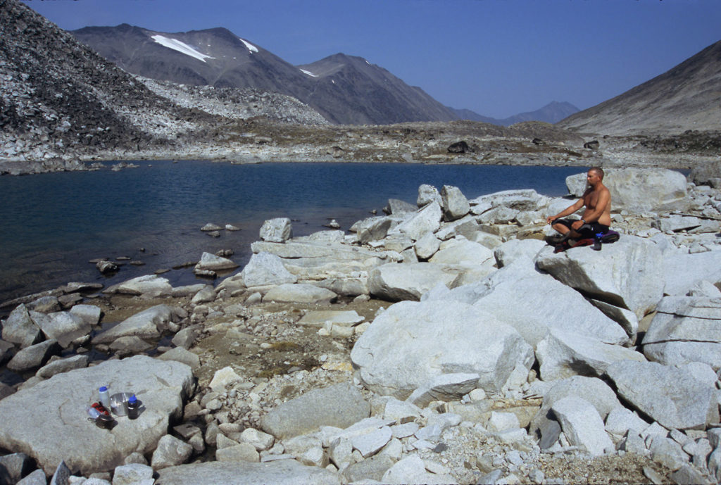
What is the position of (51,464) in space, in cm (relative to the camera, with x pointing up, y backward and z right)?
(-269, -529, -374)

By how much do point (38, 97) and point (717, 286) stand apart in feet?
211

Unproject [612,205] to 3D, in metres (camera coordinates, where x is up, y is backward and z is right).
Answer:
(1.29, -15.07, 8.70)

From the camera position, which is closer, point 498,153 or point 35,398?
point 35,398

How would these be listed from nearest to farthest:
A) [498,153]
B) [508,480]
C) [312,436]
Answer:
[508,480]
[312,436]
[498,153]

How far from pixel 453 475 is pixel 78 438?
4.67 m

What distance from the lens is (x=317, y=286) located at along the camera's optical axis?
12008 millimetres

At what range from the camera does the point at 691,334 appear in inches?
225

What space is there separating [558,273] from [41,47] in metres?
76.0

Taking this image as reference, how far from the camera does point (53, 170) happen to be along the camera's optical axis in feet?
133

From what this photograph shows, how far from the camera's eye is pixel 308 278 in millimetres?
13125

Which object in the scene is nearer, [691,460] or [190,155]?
[691,460]

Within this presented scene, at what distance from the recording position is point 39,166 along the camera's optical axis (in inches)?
1583

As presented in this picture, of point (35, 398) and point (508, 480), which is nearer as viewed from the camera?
point (508, 480)

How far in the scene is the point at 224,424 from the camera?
6.35 meters

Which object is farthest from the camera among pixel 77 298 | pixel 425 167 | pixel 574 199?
pixel 425 167

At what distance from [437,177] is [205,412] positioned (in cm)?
3944

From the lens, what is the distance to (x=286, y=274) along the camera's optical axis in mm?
12852

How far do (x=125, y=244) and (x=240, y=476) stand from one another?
1582 centimetres

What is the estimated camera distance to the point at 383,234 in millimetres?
16781

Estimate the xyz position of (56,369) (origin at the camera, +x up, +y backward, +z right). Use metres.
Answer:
(-2.25, -7.71, -5.37)

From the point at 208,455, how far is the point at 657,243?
9.28 metres

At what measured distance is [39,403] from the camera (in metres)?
6.04
